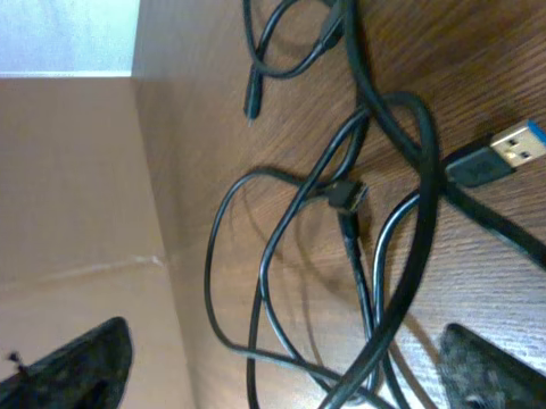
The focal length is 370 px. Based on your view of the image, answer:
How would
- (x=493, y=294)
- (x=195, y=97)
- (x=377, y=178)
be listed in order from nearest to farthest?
(x=493, y=294) < (x=377, y=178) < (x=195, y=97)

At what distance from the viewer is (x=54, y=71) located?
0.76 m

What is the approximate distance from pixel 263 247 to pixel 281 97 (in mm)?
131

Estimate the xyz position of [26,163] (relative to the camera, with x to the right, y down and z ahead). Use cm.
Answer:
(-46.6, -7.9, 71.6)

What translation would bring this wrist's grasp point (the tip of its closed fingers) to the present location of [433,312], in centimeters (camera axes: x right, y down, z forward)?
(6.8, 1.4, 6.8)

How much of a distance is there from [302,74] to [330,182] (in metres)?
0.07

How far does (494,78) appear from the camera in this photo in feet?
0.40

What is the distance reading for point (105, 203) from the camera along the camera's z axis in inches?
29.74

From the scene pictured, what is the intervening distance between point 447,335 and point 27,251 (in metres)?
0.77

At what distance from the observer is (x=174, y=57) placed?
1.619ft

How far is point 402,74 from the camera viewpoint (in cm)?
15.9

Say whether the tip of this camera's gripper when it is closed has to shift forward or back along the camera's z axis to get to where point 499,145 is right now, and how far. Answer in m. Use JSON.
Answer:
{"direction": "forward", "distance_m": 0.019}

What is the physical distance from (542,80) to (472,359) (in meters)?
0.09

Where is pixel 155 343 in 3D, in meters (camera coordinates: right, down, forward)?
(-0.232, 0.276, 0.739)

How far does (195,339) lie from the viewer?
648 mm

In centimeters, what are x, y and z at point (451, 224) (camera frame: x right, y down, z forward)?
(7.3, 0.8, 14.8)

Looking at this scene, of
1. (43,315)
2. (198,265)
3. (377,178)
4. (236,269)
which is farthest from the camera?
(43,315)

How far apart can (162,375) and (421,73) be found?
0.75 meters

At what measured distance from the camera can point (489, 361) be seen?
0.231 ft

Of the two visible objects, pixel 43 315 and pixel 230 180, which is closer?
pixel 230 180

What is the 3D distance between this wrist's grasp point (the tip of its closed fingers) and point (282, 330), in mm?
228

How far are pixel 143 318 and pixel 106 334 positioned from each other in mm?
719

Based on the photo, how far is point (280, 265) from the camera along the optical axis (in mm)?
297

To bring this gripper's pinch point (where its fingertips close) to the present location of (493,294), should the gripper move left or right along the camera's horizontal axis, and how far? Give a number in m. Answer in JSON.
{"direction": "right", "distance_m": 0.079}

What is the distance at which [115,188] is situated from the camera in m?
0.77

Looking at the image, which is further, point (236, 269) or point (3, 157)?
point (3, 157)

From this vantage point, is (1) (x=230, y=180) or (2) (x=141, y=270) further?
(2) (x=141, y=270)
